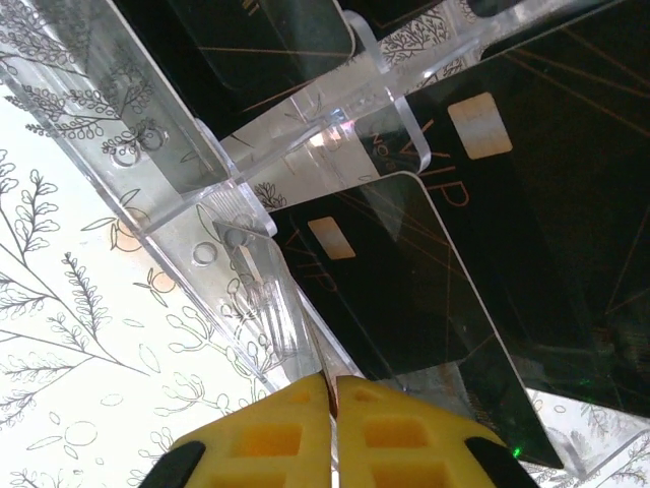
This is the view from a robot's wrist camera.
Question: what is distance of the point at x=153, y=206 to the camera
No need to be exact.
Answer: Approximately 12 centimeters

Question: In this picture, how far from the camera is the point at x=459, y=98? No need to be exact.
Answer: Approximately 6 centimeters

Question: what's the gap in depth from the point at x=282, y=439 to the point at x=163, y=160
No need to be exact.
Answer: Approximately 4 centimeters

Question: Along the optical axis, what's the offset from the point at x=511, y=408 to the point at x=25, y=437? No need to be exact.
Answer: Approximately 3 centimeters

